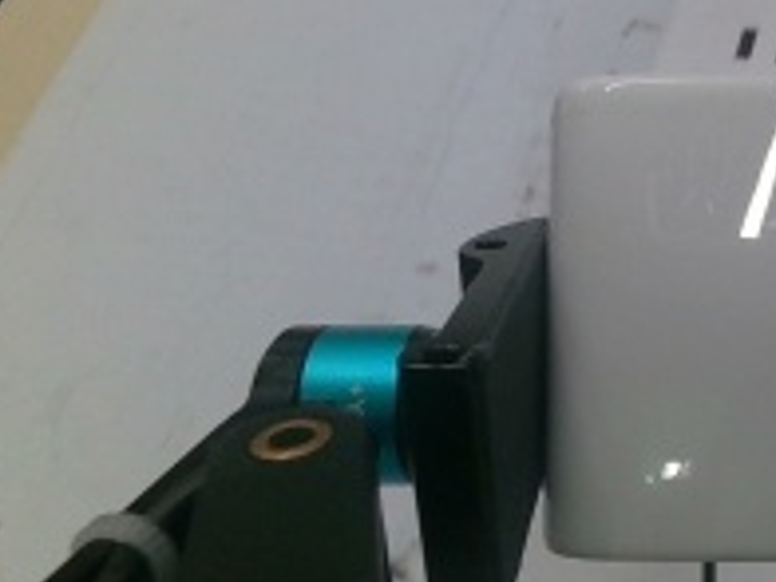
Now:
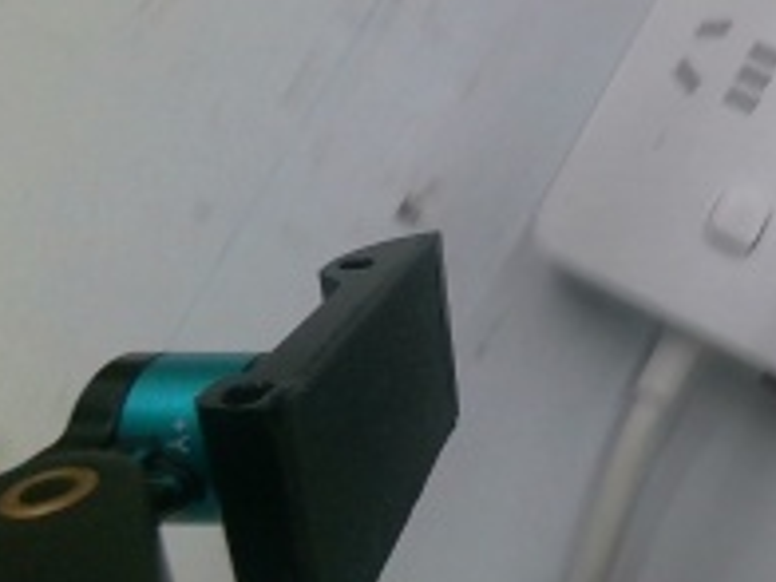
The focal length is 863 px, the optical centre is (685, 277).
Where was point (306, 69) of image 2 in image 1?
hidden
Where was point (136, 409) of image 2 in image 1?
on the gripper
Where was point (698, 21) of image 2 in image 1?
hidden
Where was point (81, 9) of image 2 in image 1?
[120, 457]
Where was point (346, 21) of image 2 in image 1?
hidden
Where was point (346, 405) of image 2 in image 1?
on the gripper
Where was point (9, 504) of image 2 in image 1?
on the gripper
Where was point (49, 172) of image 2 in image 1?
out of view
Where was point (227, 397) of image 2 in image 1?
on the gripper
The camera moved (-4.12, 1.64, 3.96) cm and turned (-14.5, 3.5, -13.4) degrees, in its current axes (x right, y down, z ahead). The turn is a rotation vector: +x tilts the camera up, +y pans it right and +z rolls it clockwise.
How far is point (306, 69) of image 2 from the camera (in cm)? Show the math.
Match in image 1: hidden, so can't triangulate
Depth by eye ≈ 23.9 cm
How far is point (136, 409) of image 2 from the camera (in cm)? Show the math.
Match in image 1: it moves with the camera, so can't triangulate
Depth by eye ≈ 7.9 cm
